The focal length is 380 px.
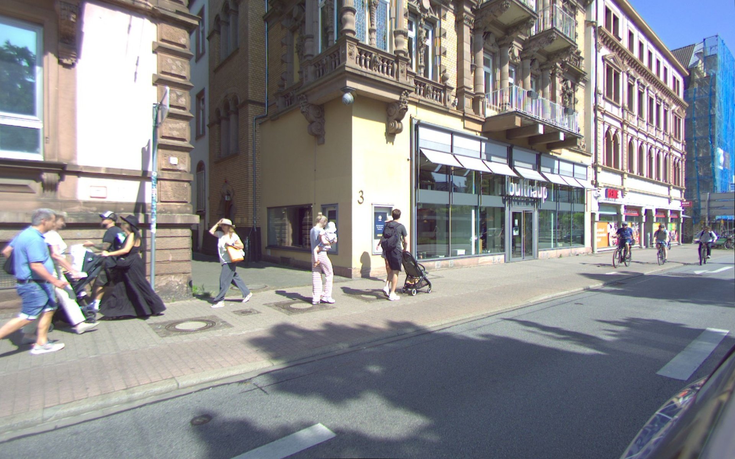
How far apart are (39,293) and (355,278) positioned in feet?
23.5

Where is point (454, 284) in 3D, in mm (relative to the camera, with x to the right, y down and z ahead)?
(2413, 1482, 9946)

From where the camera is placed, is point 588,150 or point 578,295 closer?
point 578,295

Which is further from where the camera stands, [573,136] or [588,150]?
[588,150]

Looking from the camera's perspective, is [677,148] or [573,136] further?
[677,148]

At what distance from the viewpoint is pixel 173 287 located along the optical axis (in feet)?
25.2

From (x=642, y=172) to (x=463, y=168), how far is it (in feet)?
67.6

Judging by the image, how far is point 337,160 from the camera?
11108 millimetres

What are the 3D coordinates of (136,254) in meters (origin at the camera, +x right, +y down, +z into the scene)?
(-3.55, 0.45, 5.97)

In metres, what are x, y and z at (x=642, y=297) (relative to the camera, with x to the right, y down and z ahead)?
(6.24, 1.56, 8.48)

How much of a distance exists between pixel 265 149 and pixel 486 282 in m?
9.62

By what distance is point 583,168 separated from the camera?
20.2 metres

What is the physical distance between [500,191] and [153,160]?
1276cm

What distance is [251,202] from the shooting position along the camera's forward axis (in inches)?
591

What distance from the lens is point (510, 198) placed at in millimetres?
15538

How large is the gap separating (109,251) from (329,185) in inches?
255

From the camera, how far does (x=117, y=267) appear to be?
6.04 m

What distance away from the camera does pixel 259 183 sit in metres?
15.2

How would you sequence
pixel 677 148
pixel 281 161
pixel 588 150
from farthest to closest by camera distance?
1. pixel 677 148
2. pixel 588 150
3. pixel 281 161

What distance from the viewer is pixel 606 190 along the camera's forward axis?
75.5 ft

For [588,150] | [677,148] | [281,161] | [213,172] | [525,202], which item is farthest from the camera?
[677,148]

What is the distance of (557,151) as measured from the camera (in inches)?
735

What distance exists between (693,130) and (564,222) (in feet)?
99.1
